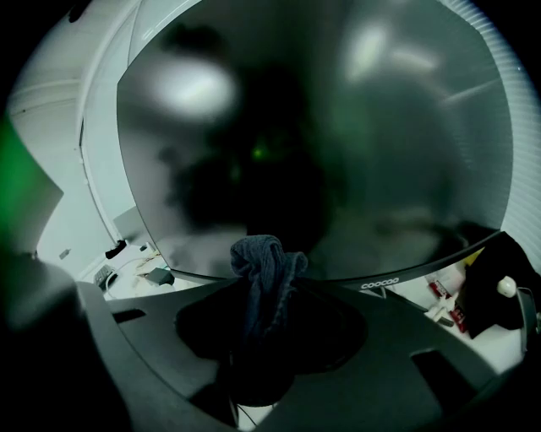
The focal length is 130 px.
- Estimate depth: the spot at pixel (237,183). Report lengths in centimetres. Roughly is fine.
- 10 centimetres
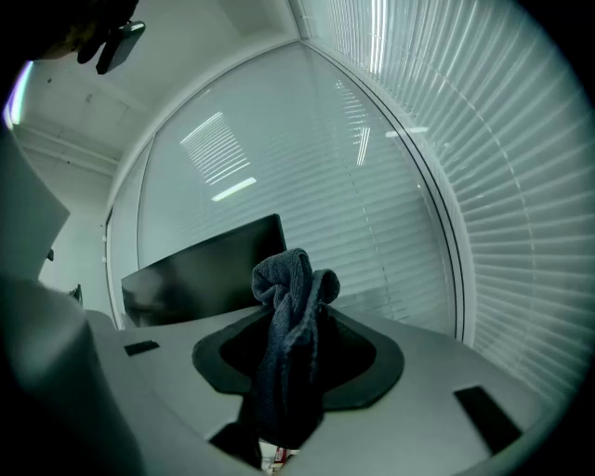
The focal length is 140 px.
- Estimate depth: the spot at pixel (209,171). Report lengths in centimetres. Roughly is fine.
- 42 centimetres
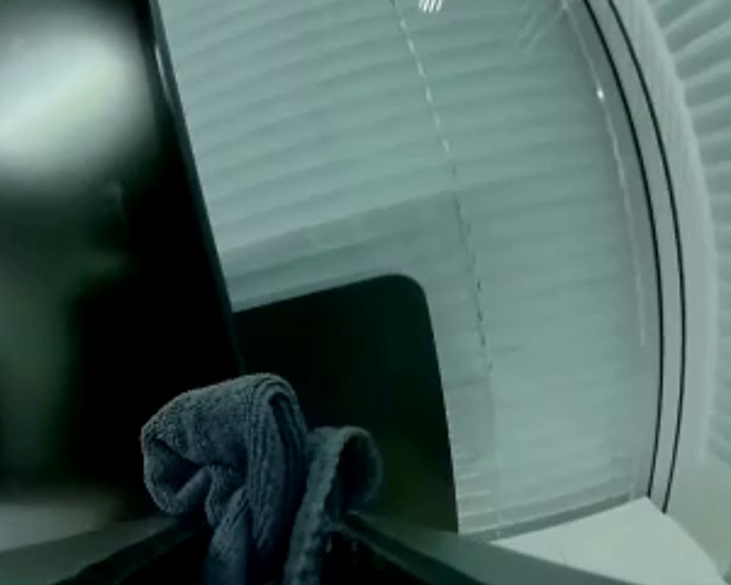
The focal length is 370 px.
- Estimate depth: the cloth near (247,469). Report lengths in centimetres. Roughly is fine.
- 8 centimetres
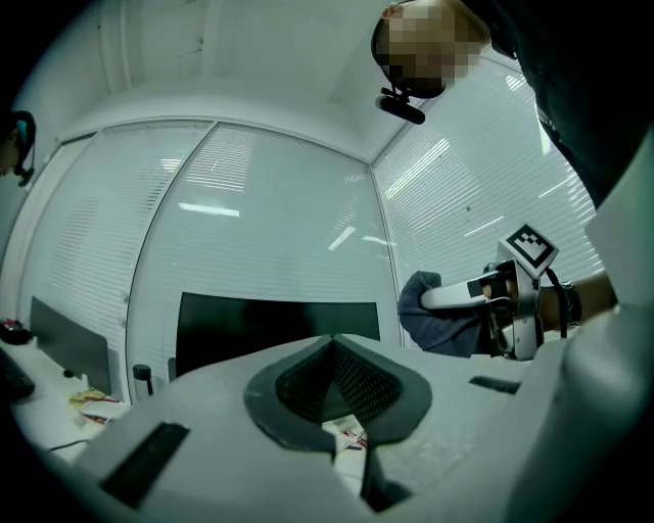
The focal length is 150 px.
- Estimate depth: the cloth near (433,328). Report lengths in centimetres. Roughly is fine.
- 15 centimetres
